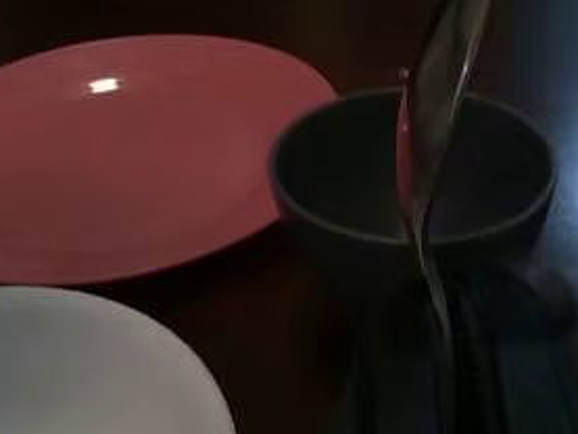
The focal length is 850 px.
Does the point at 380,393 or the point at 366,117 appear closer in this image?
the point at 380,393

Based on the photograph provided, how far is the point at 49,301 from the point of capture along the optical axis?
10.01 inches

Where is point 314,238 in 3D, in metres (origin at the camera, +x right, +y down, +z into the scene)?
(0.008, 0.006, 0.249)

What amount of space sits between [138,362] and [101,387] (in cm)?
1.6

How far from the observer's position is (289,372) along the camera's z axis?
0.277 metres

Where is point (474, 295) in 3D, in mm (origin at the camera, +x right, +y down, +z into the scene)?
(19, 8, 87)

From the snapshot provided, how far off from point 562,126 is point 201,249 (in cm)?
18.9

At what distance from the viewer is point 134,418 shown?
23.9 centimetres

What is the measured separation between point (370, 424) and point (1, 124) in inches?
15.54

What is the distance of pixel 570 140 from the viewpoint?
0.384 meters

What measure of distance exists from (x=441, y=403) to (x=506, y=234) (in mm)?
168

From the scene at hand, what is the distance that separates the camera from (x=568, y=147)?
1.245ft

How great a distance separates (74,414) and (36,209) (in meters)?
0.148

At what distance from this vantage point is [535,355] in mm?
80

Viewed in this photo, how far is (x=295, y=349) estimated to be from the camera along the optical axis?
0.936ft

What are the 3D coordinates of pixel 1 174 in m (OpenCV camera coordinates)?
(-0.132, -0.020, 0.401)

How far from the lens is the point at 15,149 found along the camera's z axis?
1.373 feet

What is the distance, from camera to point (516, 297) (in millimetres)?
87
